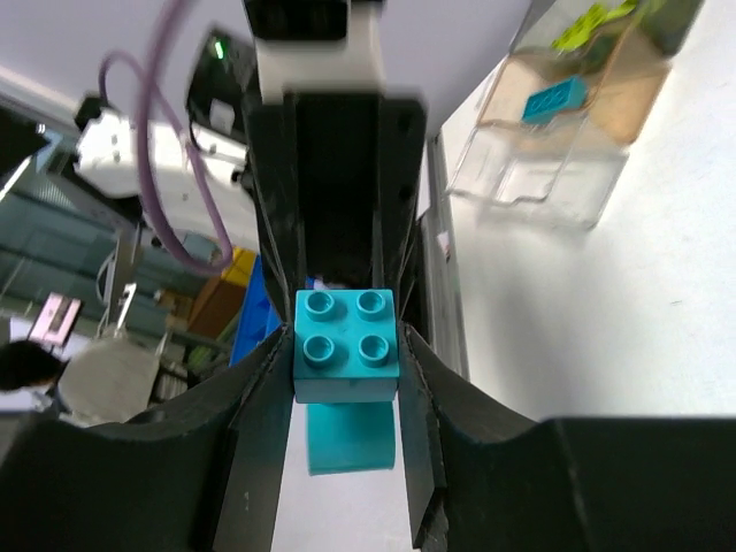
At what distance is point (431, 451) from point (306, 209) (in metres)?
0.177

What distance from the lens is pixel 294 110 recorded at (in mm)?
198

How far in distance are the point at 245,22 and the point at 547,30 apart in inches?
15.57

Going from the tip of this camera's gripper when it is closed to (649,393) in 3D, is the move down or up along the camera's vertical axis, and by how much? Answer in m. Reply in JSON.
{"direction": "down", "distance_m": 0.059}

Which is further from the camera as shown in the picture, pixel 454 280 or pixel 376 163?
pixel 454 280

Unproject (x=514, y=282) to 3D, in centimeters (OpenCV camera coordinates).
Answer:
(14.8, 0.0, 45.6)

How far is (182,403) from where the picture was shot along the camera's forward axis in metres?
0.083

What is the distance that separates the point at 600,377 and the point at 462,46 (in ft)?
1.732

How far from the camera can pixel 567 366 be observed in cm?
36.7

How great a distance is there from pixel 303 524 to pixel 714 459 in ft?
2.318

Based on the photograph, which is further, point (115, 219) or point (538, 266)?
point (115, 219)

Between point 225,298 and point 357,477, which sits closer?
point 357,477

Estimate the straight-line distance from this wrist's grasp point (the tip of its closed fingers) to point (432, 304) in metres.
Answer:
0.428

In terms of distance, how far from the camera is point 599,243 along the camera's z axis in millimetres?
383

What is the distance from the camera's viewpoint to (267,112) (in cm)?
19.6

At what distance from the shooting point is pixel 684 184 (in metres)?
0.335

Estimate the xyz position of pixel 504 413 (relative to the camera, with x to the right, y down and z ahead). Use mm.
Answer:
(24, 23, 78)

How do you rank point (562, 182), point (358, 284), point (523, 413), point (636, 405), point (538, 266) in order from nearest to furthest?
1. point (358, 284)
2. point (636, 405)
3. point (562, 182)
4. point (523, 413)
5. point (538, 266)

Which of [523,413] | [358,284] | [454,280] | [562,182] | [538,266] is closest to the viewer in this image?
[358,284]

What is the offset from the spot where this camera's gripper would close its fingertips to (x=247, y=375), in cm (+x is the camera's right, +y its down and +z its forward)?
(-2.0, 0.4, -5.1)

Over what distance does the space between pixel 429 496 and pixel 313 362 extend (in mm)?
56

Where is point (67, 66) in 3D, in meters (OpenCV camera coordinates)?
(-0.471, -0.339, 0.697)

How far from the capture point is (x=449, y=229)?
597 millimetres

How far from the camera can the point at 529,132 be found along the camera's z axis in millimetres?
445

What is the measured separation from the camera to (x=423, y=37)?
25.58 inches

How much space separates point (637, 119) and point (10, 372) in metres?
2.318

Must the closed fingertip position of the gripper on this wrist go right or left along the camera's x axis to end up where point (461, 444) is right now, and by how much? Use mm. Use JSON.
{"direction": "right", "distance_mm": 18}
